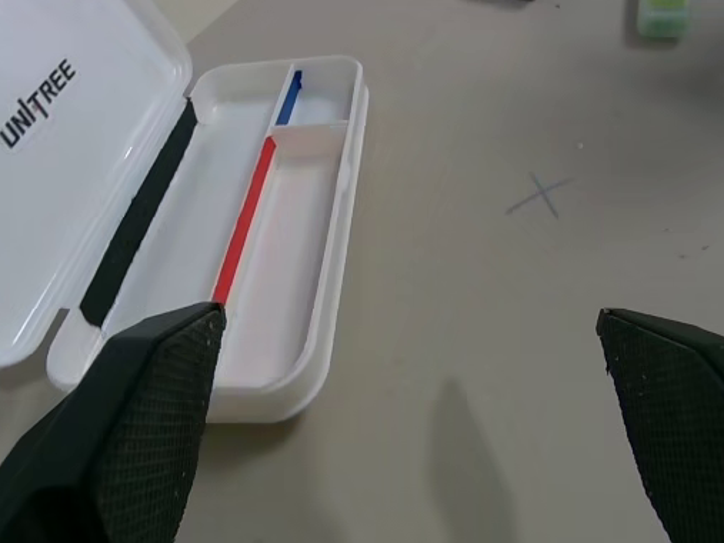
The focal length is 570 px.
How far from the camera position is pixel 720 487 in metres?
0.067

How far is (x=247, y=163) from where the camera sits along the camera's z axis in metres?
0.284

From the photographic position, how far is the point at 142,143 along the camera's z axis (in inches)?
10.81

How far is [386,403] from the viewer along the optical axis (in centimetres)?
18.2

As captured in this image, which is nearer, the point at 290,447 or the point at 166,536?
the point at 166,536

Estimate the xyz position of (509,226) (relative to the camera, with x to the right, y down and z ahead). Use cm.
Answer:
(6.0, -1.8, 22.8)

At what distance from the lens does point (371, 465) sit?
169 mm

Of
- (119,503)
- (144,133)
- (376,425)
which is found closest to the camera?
(119,503)

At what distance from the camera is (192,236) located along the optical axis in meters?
0.253

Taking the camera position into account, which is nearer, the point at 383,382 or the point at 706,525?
the point at 706,525

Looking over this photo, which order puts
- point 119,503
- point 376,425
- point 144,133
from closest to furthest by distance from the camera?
point 119,503 < point 376,425 < point 144,133

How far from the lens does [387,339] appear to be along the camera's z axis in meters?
0.199

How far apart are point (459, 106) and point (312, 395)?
0.179 metres

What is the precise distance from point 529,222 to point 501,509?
0.118 m

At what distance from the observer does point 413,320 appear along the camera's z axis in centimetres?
20.3

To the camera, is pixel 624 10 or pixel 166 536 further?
pixel 624 10

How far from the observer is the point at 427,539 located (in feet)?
0.495

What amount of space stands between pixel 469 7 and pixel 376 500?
0.330 m

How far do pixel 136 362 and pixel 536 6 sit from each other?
0.369m

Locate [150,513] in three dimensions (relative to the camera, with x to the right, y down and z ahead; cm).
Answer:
(-2.6, 3.0, 6.9)

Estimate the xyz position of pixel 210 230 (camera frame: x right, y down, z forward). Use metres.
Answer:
(-0.067, -0.018, 0.253)

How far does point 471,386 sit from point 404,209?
0.091 meters
